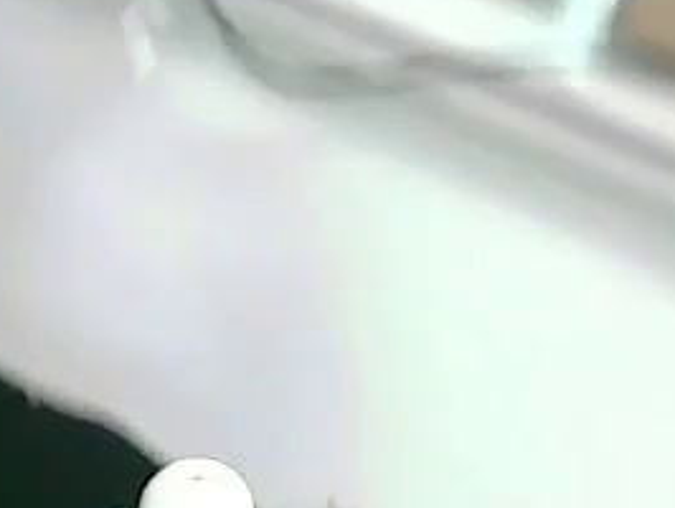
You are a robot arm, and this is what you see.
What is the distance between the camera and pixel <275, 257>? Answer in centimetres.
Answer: 49.2 cm
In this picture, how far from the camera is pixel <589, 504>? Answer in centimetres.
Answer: 46.7 cm
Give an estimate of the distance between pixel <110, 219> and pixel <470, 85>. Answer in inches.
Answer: 7.9 in
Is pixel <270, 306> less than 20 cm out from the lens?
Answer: no
